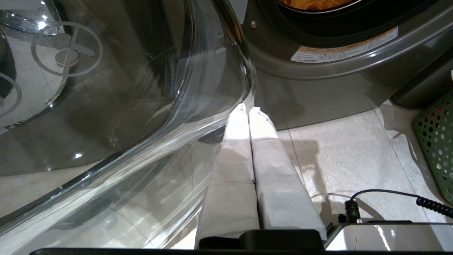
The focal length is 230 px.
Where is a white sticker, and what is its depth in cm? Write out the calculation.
Position in the image: (307, 55)
Opposite edges: (290, 59), (396, 37)
Size in the image = √((396 − 290)² + (59 − 37)²) = 108 px
Real size ≈ 25.4 cm
Depth = focal length × real size ÷ size in the image = 230 × 25.4 ÷ 108 = 54.1 cm
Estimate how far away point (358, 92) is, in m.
0.68
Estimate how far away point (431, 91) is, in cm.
75.3
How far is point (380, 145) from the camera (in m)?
0.80
